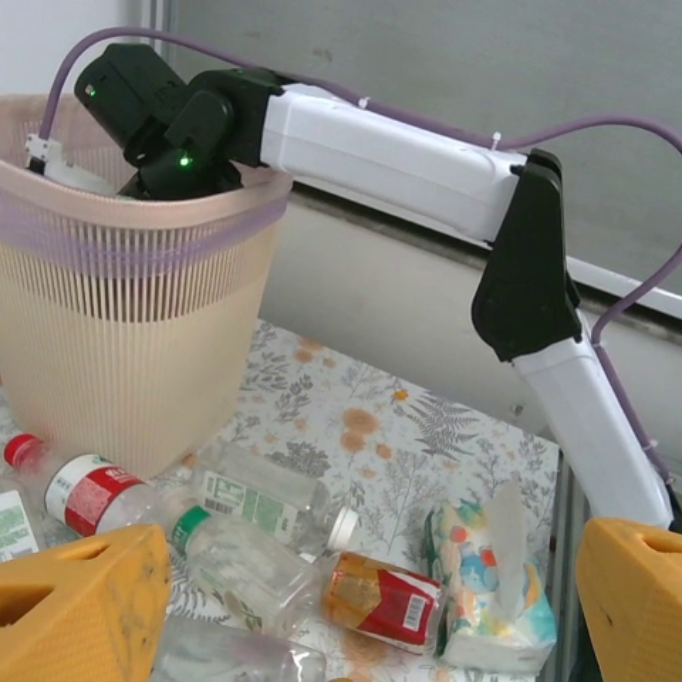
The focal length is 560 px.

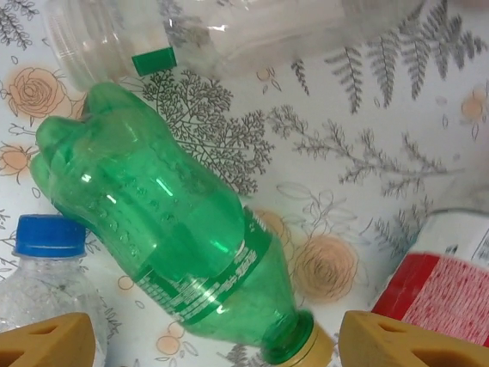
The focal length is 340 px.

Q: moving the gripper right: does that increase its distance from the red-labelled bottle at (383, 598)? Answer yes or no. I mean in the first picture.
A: No
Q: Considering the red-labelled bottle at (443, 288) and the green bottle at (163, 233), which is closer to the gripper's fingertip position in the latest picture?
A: green bottle
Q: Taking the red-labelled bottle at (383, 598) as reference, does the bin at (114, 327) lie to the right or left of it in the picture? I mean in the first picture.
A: left
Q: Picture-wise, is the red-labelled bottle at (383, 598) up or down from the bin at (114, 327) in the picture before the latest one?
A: down
